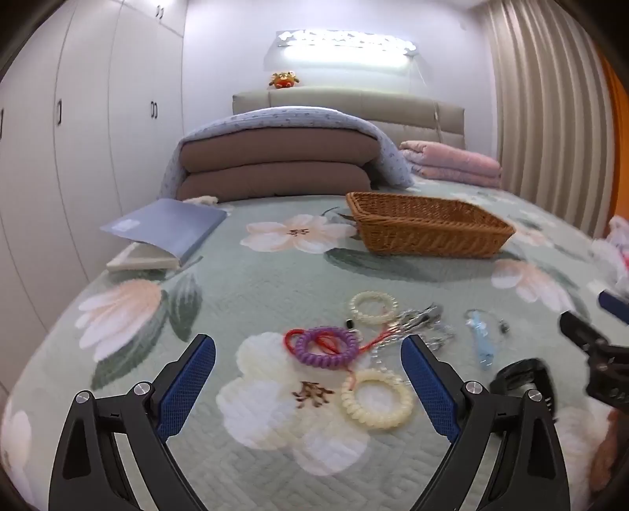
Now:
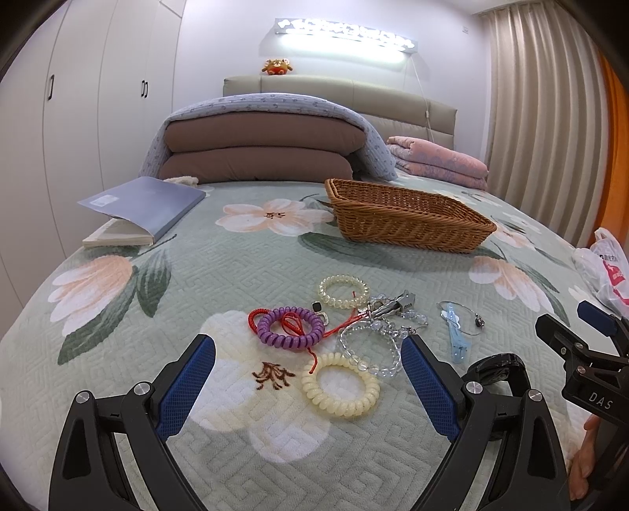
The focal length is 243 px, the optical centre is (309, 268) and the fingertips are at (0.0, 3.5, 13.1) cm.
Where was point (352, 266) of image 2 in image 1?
[380, 281]
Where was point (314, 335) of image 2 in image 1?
[349, 352]
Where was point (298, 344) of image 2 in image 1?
[336, 362]
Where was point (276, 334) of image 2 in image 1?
[313, 354]
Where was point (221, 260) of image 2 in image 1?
[251, 281]
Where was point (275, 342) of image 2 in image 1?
[314, 361]
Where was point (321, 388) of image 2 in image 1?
[359, 403]
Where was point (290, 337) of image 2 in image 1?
[327, 357]
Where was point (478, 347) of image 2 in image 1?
[504, 353]
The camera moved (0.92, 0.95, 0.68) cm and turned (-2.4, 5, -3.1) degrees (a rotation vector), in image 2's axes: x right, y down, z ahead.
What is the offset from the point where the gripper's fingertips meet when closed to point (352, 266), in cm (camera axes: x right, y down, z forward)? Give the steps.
Match in image 1: (380, 281)
Lens distortion: small
Corrected for the turn = (380, 281) rotated by (2.4, -5, 3.1) degrees = (357, 274)
Parallax in y = 274 - 266 = 8 px, too small to triangulate
Depth by eye ~ 29.4 cm
Right of the camera = (x - centre x) * depth / focal length = (352 - 309) * 29.4 / 243 = 5.2 cm
Down from the camera = (y - centre y) * depth / focal length = (266 - 268) * 29.4 / 243 = -0.2 cm
From the fingertips = (right, down, depth) - fingertips = (5.2, -0.2, 29.4) - (0.0, 3.5, 13.1) = (5.2, -3.7, 16.3) cm
If I closed now, would that point be between the fingertips? no
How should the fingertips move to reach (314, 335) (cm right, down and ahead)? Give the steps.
Match in image 1: (349, 352)
Lens distortion: too large to triangulate
Depth by eye ~ 18.1 cm
Right of the camera = (x - centre x) * depth / focal length = (314 - 309) * 18.1 / 243 = 0.4 cm
Down from the camera = (y - centre y) * depth / focal length = (335 - 268) * 18.1 / 243 = 5.0 cm
From the fingertips = (right, down, depth) - fingertips = (0.4, 5.0, 18.1) - (0.0, 3.5, 13.1) = (0.4, 1.5, 5.0) cm
If I closed now, would that point be between the fingertips? no
